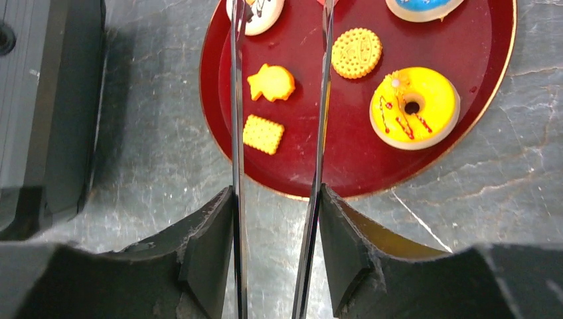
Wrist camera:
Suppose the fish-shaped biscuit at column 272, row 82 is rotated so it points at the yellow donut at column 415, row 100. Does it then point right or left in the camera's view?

Right.

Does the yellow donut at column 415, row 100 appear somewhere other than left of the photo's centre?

Yes.

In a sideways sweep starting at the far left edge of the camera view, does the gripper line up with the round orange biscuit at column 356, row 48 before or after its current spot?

After.

